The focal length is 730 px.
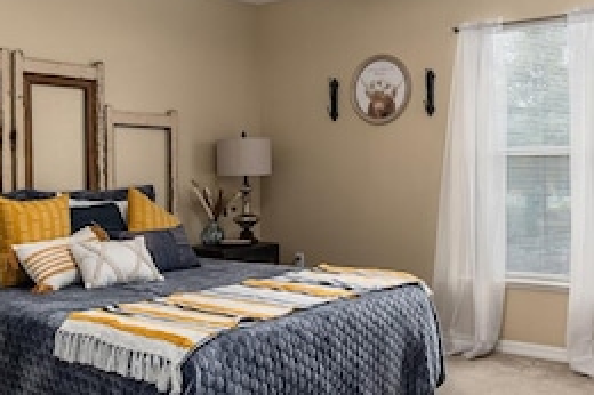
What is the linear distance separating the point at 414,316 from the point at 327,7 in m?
2.84

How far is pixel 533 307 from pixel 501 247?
416mm

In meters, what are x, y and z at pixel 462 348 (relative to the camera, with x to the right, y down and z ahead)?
(1.07, 0.96, 4.64)

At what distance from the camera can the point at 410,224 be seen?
5.07 meters

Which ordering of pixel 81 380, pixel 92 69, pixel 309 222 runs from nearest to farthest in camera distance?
pixel 81 380 < pixel 92 69 < pixel 309 222

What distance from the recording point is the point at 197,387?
7.59 feet

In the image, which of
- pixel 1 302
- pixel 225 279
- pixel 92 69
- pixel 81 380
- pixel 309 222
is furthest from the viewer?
pixel 309 222

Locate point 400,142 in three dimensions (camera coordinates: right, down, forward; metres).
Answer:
(0.74, -0.39, 5.06)

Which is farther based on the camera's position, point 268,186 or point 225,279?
point 268,186

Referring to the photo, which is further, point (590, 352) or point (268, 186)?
point (268, 186)

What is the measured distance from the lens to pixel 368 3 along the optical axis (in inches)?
204

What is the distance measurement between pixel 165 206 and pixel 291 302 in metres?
2.35

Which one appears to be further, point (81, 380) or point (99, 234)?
point (99, 234)

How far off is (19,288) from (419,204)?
2652 mm

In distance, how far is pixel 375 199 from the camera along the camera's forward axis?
206 inches

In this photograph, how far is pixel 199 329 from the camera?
2550mm

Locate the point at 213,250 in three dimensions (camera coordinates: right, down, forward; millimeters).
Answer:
(-558, 350, 4967)

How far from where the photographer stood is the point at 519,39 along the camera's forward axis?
4524 mm

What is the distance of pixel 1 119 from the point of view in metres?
4.14

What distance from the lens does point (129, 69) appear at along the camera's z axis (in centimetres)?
488

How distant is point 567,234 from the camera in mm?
4449

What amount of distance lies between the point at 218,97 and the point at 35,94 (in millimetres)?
1555

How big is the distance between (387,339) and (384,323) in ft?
0.22
